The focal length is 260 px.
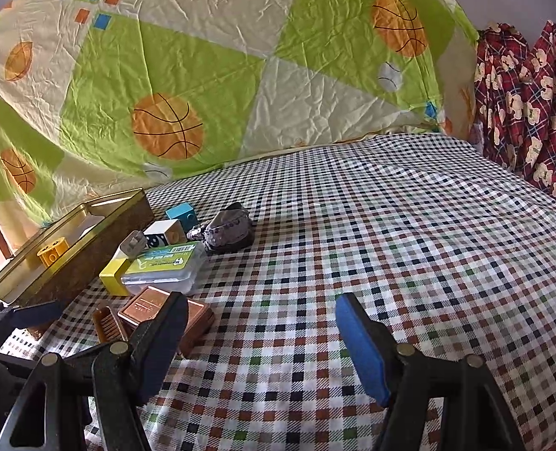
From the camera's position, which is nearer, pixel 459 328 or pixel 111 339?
pixel 459 328

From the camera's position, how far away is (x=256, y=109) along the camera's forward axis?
477 millimetres

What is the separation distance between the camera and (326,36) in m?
0.410

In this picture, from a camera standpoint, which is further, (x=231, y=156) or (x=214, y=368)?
(x=231, y=156)

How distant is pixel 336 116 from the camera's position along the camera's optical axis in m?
0.490

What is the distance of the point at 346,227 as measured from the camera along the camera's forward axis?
25.4 cm

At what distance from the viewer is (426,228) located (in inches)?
8.64

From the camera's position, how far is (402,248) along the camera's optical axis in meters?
0.206

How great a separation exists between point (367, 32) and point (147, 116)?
0.494 m

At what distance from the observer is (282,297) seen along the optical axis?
0.613ft

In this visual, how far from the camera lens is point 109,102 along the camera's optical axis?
42.6 cm

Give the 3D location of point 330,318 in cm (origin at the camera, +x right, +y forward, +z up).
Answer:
(3.5, 15.9, -6.1)

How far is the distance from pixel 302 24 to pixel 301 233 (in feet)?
1.402

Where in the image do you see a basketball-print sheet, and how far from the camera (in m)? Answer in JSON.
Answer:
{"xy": [216, 64], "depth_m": 0.425}

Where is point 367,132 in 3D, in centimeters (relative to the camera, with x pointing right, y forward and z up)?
(19.3, 50.6, 19.6)

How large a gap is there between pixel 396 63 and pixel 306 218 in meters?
0.430

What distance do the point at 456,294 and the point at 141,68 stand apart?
603 mm

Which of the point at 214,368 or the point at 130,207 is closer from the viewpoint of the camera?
the point at 214,368
